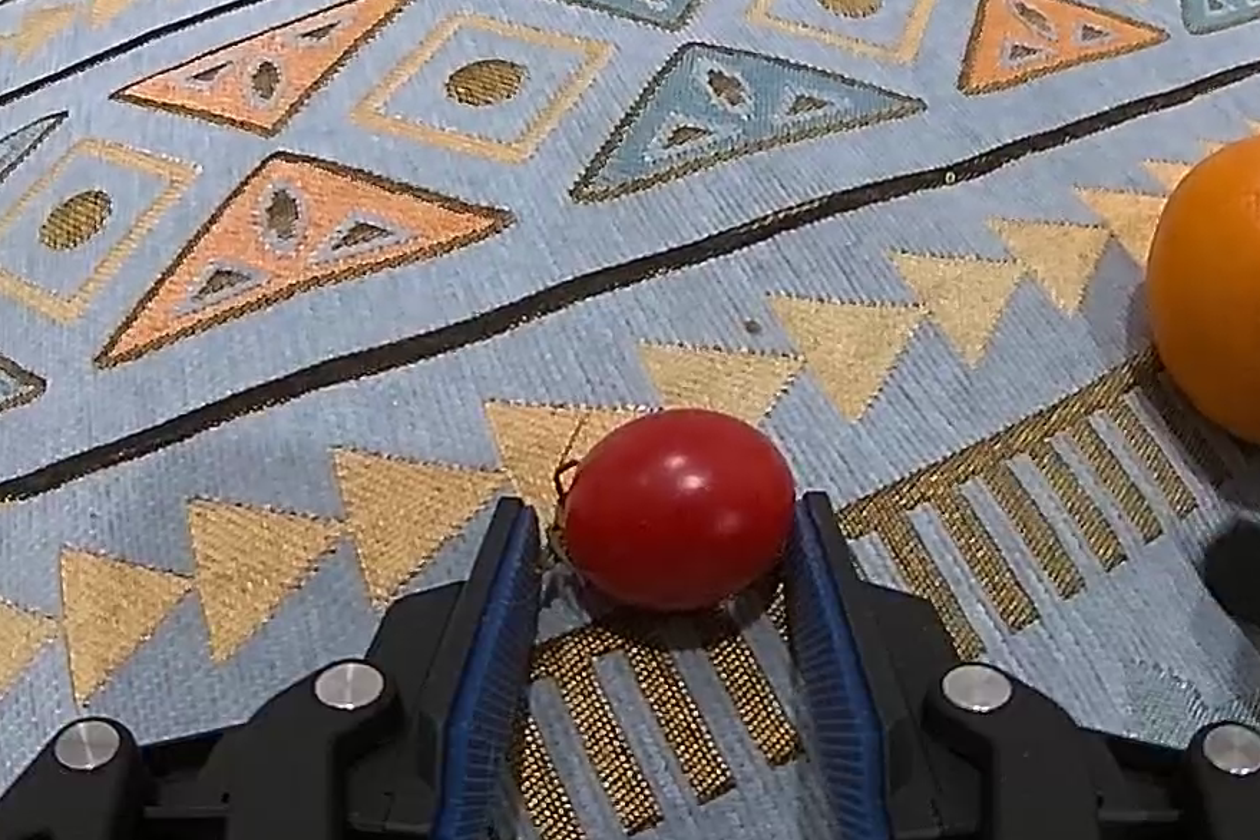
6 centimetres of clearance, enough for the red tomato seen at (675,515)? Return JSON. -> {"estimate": true}
